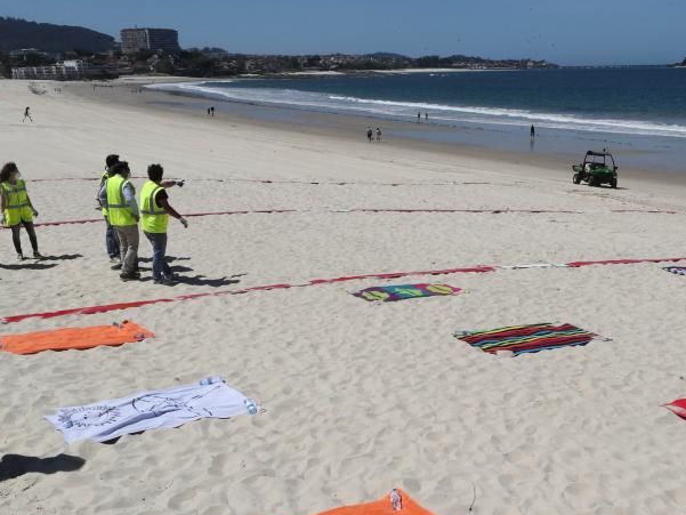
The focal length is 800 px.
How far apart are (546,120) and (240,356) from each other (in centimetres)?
5426

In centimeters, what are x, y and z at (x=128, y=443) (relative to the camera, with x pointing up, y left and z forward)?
(-130, 149, 567)

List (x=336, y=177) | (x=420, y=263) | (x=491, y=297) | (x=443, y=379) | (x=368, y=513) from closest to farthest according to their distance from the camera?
(x=368, y=513)
(x=443, y=379)
(x=491, y=297)
(x=420, y=263)
(x=336, y=177)

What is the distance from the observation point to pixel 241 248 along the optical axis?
40.6 feet

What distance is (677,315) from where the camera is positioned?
8.95m

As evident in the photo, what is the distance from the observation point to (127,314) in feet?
29.0

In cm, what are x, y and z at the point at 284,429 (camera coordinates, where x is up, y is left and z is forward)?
(-128, 43, 589)

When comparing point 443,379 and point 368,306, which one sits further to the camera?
point 368,306

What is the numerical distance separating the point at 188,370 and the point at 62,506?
236cm

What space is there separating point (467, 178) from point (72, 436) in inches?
746

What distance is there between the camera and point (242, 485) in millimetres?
5082

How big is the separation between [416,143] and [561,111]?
113 ft

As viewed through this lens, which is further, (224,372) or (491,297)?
(491,297)

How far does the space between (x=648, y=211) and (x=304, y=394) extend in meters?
13.7

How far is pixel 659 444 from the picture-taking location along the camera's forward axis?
5.63m

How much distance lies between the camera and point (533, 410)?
20.5 ft

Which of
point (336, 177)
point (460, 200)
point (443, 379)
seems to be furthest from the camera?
point (336, 177)

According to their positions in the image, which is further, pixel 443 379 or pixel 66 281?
pixel 66 281

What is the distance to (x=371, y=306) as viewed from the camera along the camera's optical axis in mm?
9201

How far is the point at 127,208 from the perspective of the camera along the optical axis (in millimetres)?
9822

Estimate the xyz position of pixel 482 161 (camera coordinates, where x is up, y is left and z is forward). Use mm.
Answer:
(3751, -5461, 31133)

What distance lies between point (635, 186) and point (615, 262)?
544 inches

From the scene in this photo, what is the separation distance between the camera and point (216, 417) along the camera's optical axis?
605 centimetres
